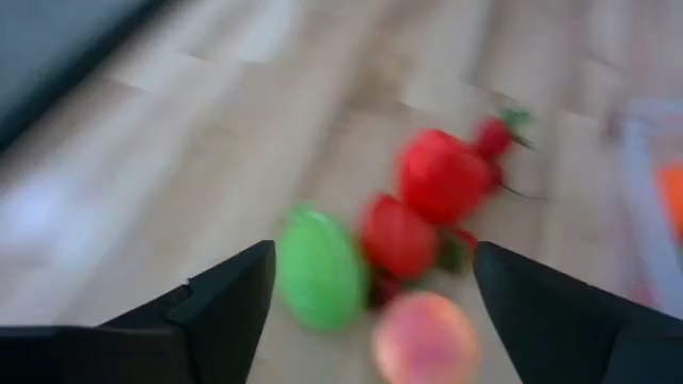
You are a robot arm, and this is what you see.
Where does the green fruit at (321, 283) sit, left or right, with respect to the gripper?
left
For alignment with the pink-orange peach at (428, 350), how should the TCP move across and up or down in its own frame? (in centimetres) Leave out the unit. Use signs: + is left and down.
[-3.0, 6.9]
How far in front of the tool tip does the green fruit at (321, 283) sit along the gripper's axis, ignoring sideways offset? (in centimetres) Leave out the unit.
5.9
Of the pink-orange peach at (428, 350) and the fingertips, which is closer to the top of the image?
the fingertips
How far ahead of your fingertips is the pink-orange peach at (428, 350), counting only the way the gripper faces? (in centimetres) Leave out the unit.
3.2
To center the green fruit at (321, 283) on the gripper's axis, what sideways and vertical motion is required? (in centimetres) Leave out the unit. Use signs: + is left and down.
[2.2, 5.0]
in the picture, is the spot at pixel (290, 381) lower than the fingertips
yes
